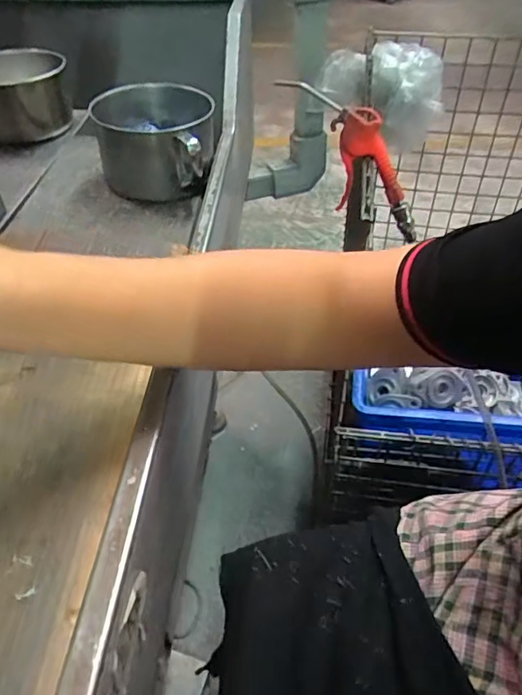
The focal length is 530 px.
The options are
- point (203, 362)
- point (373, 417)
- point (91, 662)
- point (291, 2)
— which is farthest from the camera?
point (291, 2)

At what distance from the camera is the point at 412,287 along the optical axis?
32.3 centimetres

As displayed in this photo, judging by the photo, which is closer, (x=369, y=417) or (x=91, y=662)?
(x=91, y=662)

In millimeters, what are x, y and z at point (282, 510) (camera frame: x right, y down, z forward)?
(50, 384, 1256)

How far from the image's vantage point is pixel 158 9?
88.0 centimetres

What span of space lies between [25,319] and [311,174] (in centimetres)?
99.2

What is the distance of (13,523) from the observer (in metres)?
0.31

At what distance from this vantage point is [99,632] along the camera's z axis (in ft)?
0.85

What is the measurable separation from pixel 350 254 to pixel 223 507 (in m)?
1.01

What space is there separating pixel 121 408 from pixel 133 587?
12.6cm

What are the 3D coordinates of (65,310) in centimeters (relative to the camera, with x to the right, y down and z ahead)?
(-10.0, -1.9, 27.3)

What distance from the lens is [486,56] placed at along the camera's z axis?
1.23 m

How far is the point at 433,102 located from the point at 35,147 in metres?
0.73

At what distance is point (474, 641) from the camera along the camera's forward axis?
461mm

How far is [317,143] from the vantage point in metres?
1.12

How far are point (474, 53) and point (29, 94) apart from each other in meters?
1.01

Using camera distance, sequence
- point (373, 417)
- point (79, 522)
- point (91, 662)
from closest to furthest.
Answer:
point (91, 662) → point (79, 522) → point (373, 417)

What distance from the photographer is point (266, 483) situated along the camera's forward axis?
1.28 meters

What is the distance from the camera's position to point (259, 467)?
4.445ft

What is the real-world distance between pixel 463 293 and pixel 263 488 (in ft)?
3.37

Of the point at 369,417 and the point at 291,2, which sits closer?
the point at 369,417

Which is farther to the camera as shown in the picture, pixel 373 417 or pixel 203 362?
pixel 373 417

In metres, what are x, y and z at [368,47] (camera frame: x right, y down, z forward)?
(0.224, -0.625, 1.106)
